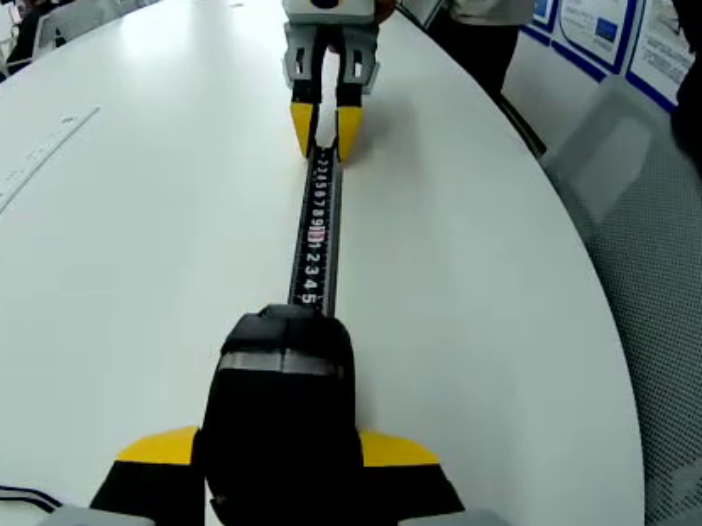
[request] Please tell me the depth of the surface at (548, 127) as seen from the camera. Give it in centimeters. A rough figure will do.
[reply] 200 centimeters
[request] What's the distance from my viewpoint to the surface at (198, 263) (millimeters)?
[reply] 219 millimeters
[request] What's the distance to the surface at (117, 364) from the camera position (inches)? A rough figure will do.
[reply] 6 inches
